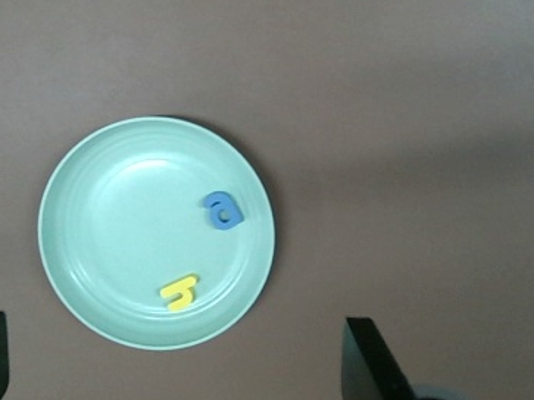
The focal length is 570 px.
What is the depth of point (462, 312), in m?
0.489
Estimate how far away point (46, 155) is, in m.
0.506
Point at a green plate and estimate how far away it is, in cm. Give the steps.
Location: (106, 241)
Edge pixels: (104, 128), (209, 339)
Span in pixels = √((209 - 104)² + (339 - 128)²) = 236 px
Physical span ≈ 20.0 cm
Distance = focal length × physical span / span in pixels = 570 × 20.0 / 236 = 48.3 cm
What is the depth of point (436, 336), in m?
0.493
